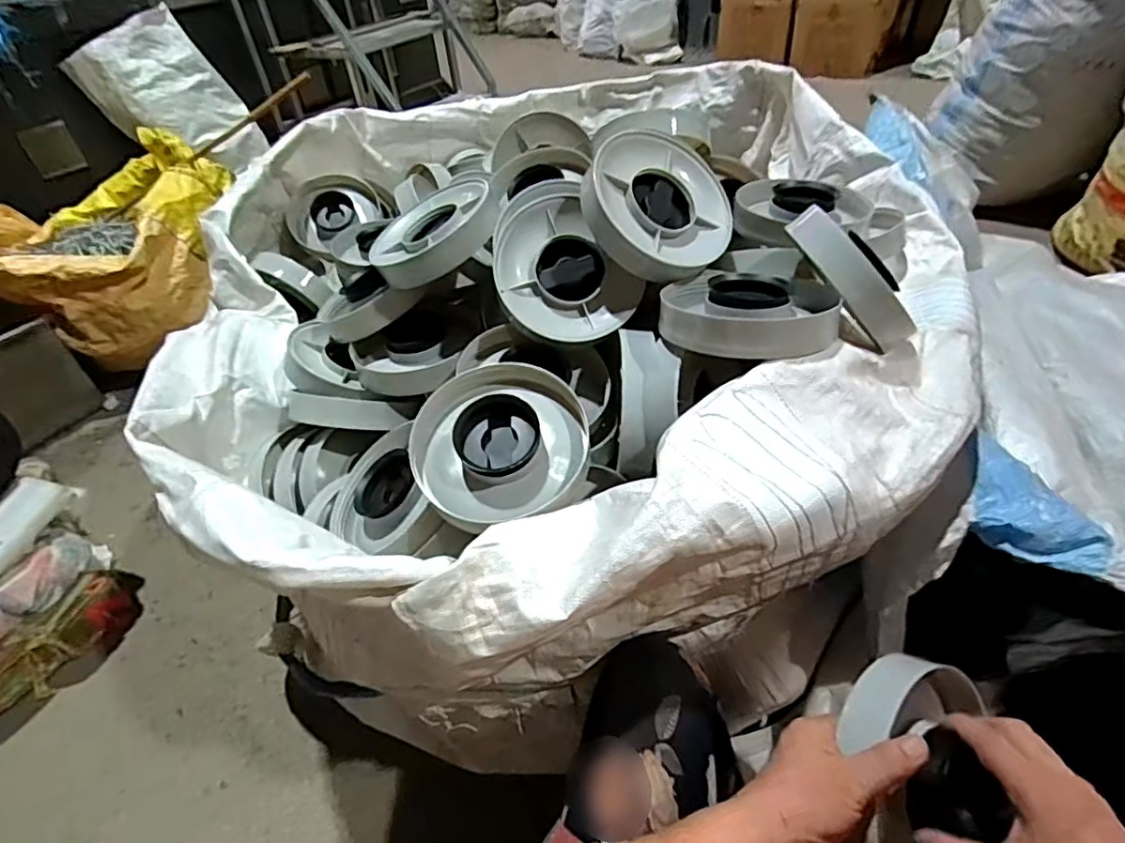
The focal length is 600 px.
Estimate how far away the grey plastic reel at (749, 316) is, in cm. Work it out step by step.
Edges: (660, 310), (840, 323)
Actual size ≈ 16.1 cm
Size in the image = √((840 − 660)² + (323 − 310)²) = 180 px
Distance from the camera = focal length × actual size / size in the image = 600 × 16.1 / 180 = 53.7 cm
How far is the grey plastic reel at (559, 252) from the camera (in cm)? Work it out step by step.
Edges: (511, 200), (604, 338)
Actual size ≈ 17.4 cm
Size in the image = √((604 − 511)² + (338 − 200)²) = 166 px
Distance from the camera = focal length × actual size / size in the image = 600 × 17.4 / 166 = 62.9 cm
